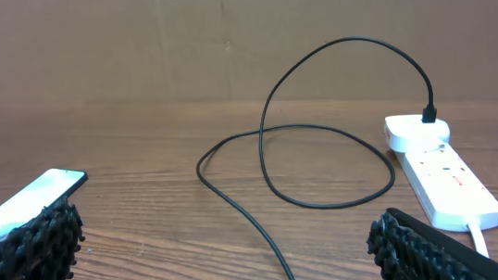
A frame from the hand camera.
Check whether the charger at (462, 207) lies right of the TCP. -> Yes.
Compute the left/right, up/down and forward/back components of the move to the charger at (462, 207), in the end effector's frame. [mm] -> 225 right, then 138 down, then 159 forward
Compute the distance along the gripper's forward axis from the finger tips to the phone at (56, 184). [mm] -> 272
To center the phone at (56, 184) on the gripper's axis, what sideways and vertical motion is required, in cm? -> 26 left, then 20 down
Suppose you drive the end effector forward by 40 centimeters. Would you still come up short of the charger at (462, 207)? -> No.
